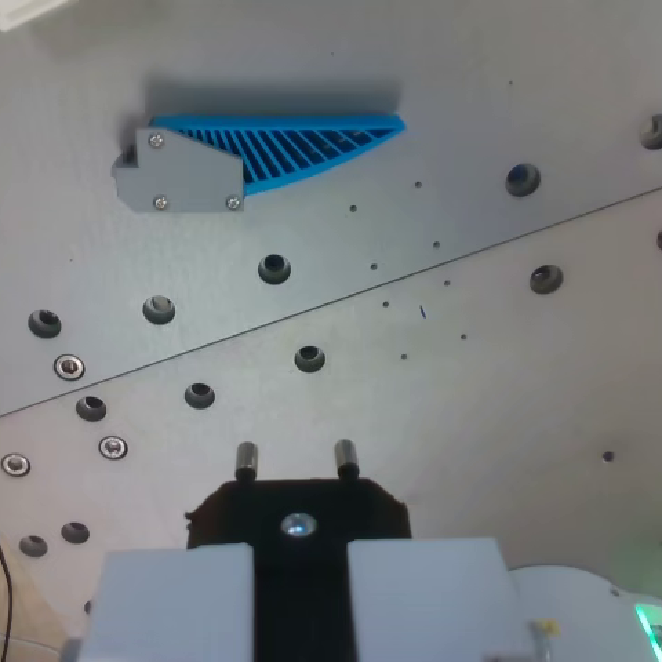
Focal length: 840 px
Does the green light have to move farther from or closer to the camera to get to the grey bracket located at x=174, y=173?
Answer:
closer
Keeping the grey bracket where it is, which way must the green light be moved to reach it, right or left?
Answer:
left
Does the grey bracket come in wider than 7 cm? Reply YES or NO.
Answer:
NO
Toward the green light, does the grey bracket need to move up or down in the image?
Answer:
down
